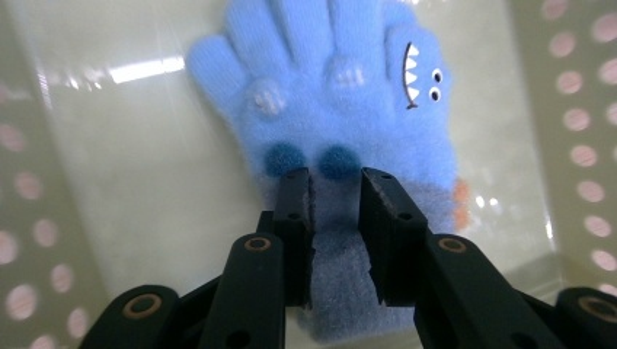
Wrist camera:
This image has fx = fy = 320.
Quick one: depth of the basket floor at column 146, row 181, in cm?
12.2

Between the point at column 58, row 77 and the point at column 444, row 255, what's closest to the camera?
point at column 444, row 255

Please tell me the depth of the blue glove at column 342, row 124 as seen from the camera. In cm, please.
9.5

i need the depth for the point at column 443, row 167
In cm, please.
9.7

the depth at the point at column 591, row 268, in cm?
13.9

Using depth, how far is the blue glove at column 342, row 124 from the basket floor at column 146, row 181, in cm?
8.0

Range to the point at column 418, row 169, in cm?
9.7

